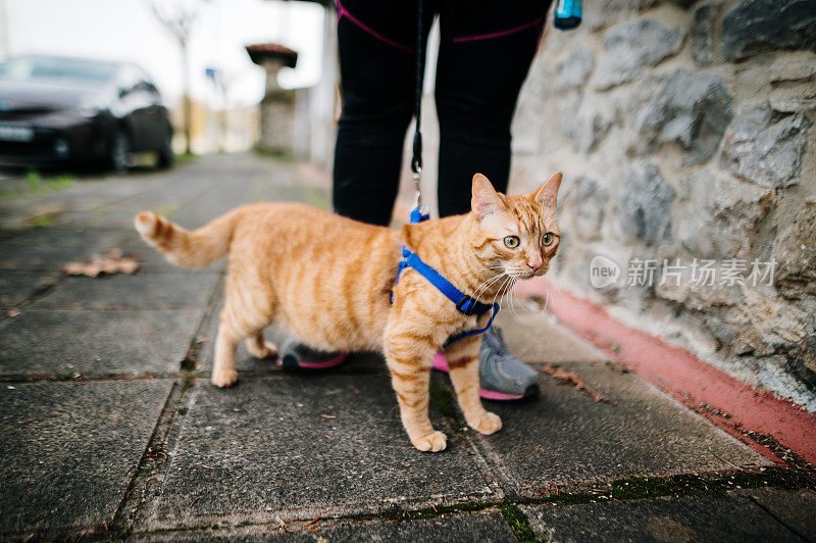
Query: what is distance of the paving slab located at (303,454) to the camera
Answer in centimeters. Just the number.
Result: 53.4
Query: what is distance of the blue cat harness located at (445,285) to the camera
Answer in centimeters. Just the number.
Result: 56.8
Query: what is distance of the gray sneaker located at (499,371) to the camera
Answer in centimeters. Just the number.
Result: 65.6
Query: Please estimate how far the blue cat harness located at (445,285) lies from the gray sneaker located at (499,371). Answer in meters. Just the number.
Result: 0.160
